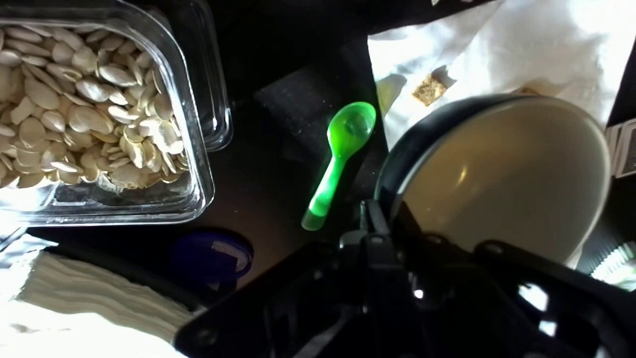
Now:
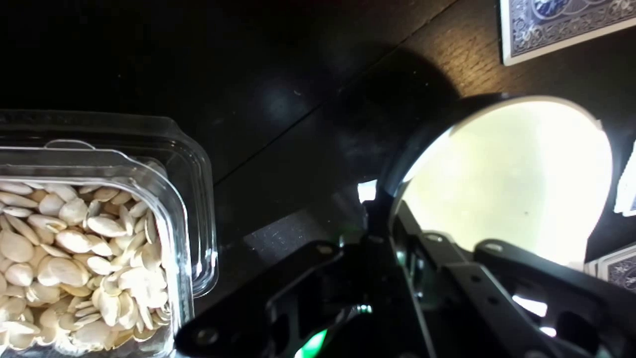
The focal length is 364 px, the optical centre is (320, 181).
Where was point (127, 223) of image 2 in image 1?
[136, 74]
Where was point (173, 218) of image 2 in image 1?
[174, 68]
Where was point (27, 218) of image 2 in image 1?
[45, 66]
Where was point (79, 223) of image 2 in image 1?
[92, 72]
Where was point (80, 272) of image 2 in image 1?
[104, 120]
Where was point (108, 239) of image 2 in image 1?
[122, 89]
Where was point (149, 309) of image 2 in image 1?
[170, 155]
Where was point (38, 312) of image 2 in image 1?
[78, 155]
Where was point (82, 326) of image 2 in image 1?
[116, 168]
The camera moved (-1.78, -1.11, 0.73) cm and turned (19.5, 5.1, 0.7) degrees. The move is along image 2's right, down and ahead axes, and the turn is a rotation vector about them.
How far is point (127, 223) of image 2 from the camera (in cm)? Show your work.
Same point in image 1: (136, 74)
Lens distortion: small
Corrected for the turn = (136, 74) rotated by (-19.5, -5.1, -0.7) degrees = (101, 201)
Parallax in x = 101 − 127 = -26 px
Pixels from centre = 101 − 320 = -219 px
Depth = (focal length × move right − pixels from centre × move ahead) / parallax = (364 × (-1.78) − (-219) × 0.73) / (-26) = (-647.92 − (-159.87)) / (-26) = -488.05 / (-26) = 18.8 cm
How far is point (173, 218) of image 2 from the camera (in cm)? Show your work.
Same point in image 1: (174, 68)
Lens distortion: small
Corrected for the turn = (174, 68) rotated by (-19.5, -5.1, -0.7) degrees = (142, 195)
Parallax in x = 142 − 173 = -31 px
Pixels from centre = 142 − 320 = -178 px
Depth = (focal length × move right − pixels from centre × move ahead) / parallax = (364 × (-1.78) − (-178) × 0.73) / (-31) = (-647.92 − (-129.94)) / (-31) = -517.98 / (-31) = 16.7 cm
